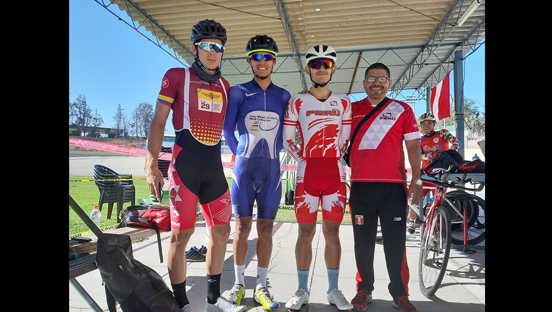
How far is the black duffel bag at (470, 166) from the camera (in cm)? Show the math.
Edges: (458, 166), (485, 166)
Actual size across the line of sight ≈ 27.7 cm
Size in pixels = 485 − 458 = 27 px
Focal length ≈ 320 px
Distance from the camera = focal length × actual size ÷ size in pixels = 320 × 27.7 ÷ 27 = 328.3 cm
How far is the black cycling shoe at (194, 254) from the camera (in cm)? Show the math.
Edges: (185, 254), (206, 254)
Actual size across the line of sight ≈ 27.0 cm
Size in pixels = 206 − 185 = 21 px
Distance from the camera = focal length × actual size ÷ size in pixels = 320 × 27.0 ÷ 21 = 411.4 cm
